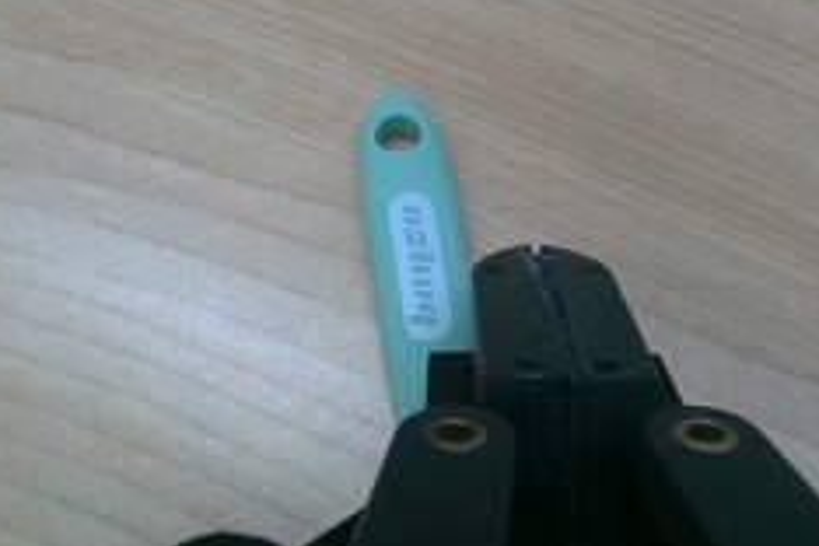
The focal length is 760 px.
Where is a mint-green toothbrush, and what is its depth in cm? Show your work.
Position in the image: (407, 187)
Edge pixels: (373, 260), (463, 247)
Span in pixels = √((463 − 373)² + (260 − 247)²) = 91 px
Physical span ≈ 1.4 cm
Depth = focal length × physical span ÷ span in pixels = 760 × 1.4 ÷ 91 = 11.7 cm
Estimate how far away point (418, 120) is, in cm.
12.8
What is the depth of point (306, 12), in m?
0.14
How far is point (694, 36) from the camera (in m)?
0.14
